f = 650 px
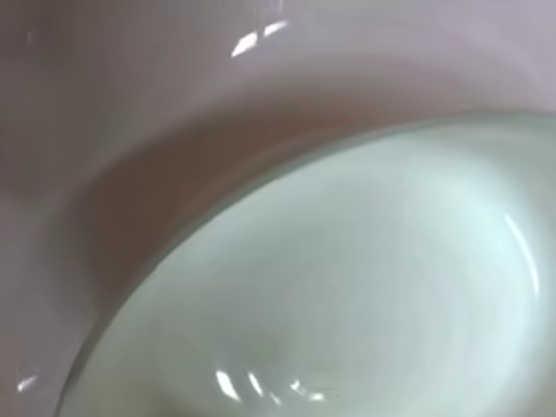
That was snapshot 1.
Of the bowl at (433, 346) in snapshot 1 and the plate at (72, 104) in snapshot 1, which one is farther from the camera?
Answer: the bowl
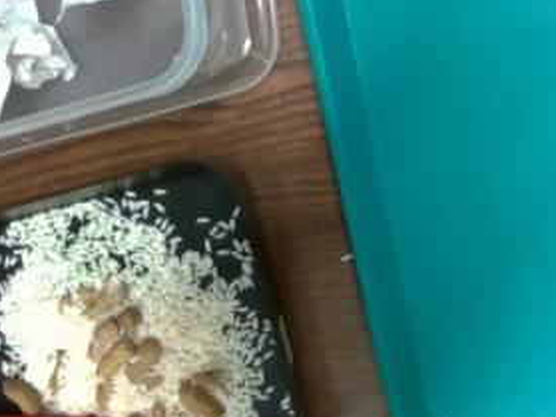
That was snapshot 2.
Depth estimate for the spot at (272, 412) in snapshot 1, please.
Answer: 0.148 m
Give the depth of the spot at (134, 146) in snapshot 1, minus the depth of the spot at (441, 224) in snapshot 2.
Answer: -0.164 m
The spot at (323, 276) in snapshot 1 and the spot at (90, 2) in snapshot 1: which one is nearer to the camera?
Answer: the spot at (90, 2) in snapshot 1
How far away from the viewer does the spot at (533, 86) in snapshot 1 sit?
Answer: 0.137 m
